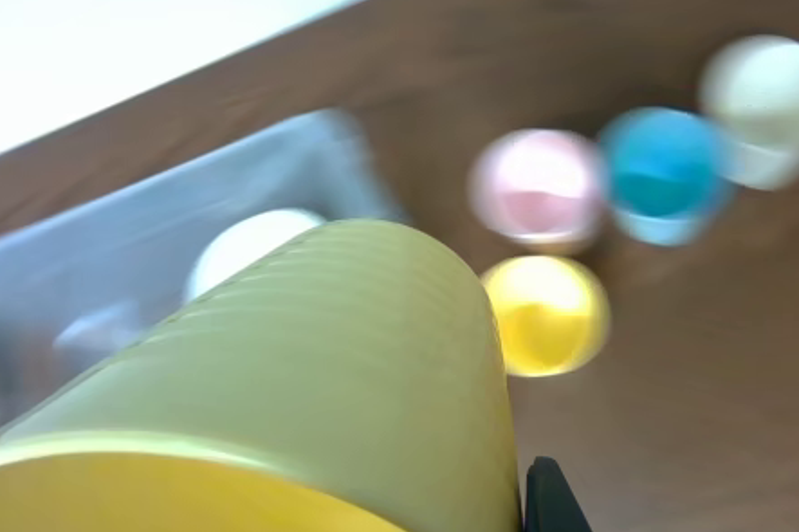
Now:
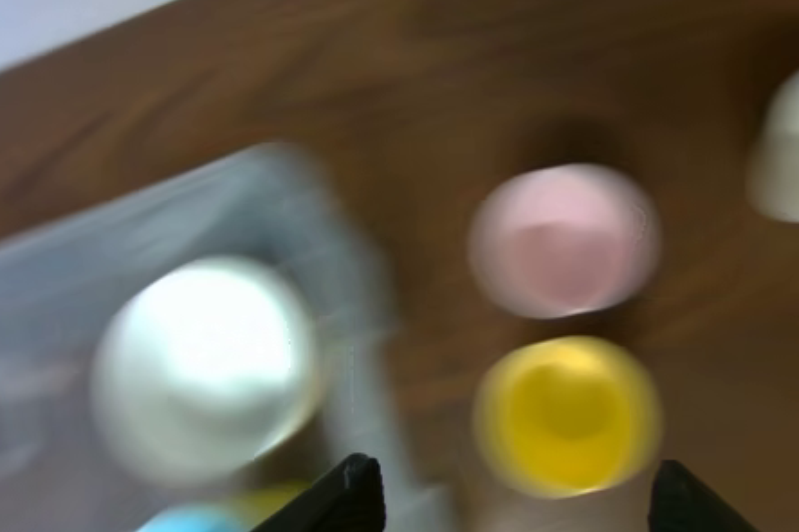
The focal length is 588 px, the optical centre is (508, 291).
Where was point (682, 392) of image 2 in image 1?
[643, 325]
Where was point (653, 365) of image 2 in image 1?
[620, 302]
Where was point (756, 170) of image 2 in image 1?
hidden
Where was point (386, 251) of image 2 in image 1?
[415, 207]
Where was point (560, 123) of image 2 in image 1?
[559, 112]
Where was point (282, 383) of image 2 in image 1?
hidden
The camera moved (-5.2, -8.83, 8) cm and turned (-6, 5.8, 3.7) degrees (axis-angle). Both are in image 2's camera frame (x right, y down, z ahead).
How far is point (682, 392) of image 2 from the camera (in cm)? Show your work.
Same point in image 1: (643, 325)
Lens distortion: small
Corrected for the turn = (643, 325) rotated by (6, -5.8, -3.7) degrees = (581, 257)
Shift in y = 257 − 392 = -135 px
Pixels from centre = 257 − 291 = -34 px
Depth = (focal length × move down − pixels from centre × move ahead) ÷ shift = (588 × (-8.83) − (-34) × 8) ÷ (-135) = (-5192.04 − (-272)) ÷ (-135) = -4920.04 ÷ (-135) = 36.4 cm
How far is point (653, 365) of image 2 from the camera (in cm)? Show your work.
Same point in image 1: (620, 302)
Lens distortion: small
Corrected for the turn = (620, 302) rotated by (6, -5.8, -3.7) degrees = (558, 235)
Shift in y = 235 − 365 = -130 px
Pixels from centre = 235 − 291 = -56 px
Depth = (focal length × move down − pixels from centre × move ahead) ÷ shift = (588 × (-8.83) − (-56) × 8) ÷ (-130) = (-5192.04 − (-448)) ÷ (-130) = -4744.04 ÷ (-130) = 36.5 cm
